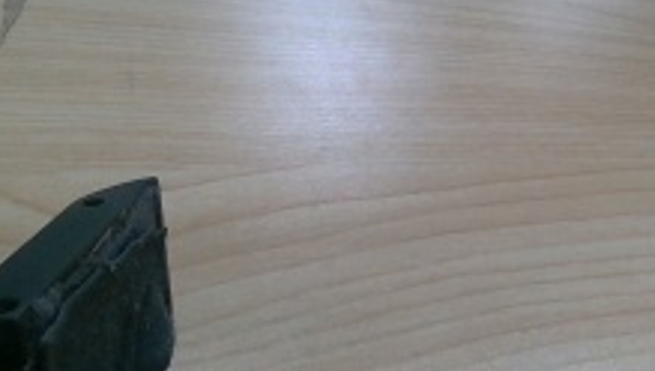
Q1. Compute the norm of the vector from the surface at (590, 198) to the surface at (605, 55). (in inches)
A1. 3.4 in

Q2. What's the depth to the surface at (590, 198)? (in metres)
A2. 0.185 m

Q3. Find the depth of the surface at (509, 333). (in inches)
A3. 5.8 in

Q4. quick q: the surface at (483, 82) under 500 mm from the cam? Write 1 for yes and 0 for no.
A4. 1

